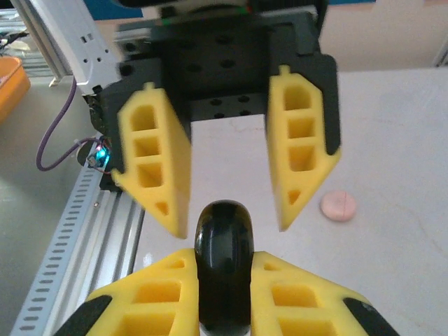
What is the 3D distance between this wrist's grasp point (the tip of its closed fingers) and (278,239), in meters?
0.315

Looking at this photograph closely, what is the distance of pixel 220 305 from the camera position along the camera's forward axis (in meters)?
0.079

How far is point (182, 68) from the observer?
132mm

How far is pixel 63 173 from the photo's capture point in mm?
500

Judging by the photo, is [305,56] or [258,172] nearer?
[305,56]

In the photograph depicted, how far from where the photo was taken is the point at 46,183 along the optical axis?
485mm

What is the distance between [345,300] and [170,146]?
0.080 meters

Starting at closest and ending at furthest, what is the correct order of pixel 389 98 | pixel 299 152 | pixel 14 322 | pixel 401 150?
pixel 299 152
pixel 14 322
pixel 401 150
pixel 389 98

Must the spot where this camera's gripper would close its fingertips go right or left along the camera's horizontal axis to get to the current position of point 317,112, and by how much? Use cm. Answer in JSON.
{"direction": "right", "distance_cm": 3.5}

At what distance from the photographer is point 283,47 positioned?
110 mm

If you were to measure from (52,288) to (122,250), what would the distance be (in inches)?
3.84

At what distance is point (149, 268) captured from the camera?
0.254 feet

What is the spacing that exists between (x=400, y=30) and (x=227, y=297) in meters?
0.829

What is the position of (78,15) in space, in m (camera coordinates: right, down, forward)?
(-0.186, -0.195, 0.351)

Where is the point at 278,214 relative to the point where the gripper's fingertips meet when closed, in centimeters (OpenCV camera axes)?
(2.2, -1.5, 1.7)

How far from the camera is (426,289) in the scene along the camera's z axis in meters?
0.337

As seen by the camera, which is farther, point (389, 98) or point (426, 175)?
point (389, 98)

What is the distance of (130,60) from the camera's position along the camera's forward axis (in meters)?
0.124

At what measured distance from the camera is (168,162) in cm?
11.0

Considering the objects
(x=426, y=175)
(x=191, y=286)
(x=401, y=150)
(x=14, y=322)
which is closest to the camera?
(x=191, y=286)

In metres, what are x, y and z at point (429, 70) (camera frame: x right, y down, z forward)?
(0.503, -0.231, 0.655)

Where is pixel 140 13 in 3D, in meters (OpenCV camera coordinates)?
(-0.186, -0.354, 0.628)

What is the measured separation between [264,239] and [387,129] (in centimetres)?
34.3

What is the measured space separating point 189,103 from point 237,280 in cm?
10.5

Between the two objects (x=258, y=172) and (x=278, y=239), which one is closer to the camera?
(x=278, y=239)

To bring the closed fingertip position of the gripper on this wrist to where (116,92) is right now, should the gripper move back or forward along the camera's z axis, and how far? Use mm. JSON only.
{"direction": "forward", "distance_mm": 19}
